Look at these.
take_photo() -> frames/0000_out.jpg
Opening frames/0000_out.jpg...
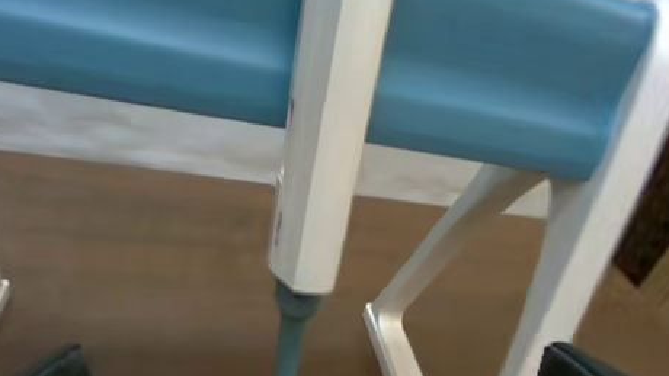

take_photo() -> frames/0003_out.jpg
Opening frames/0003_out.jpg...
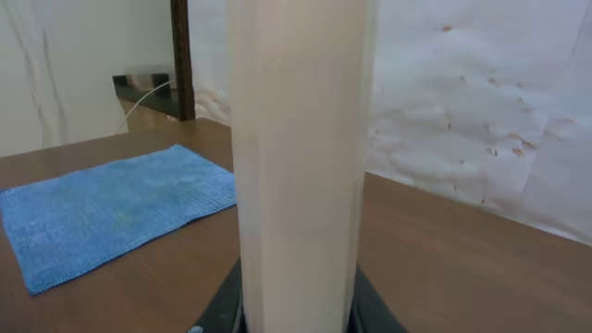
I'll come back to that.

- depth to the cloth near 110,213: 42.9 centimeters
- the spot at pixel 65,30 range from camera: 126.4 centimeters
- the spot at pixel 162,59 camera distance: 155.1 centimeters
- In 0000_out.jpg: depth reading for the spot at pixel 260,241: 44.4 centimeters
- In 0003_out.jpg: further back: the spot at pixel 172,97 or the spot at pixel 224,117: the spot at pixel 172,97
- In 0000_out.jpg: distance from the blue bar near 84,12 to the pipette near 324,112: 7.9 centimeters
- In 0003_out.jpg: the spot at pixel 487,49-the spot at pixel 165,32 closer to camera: the spot at pixel 487,49
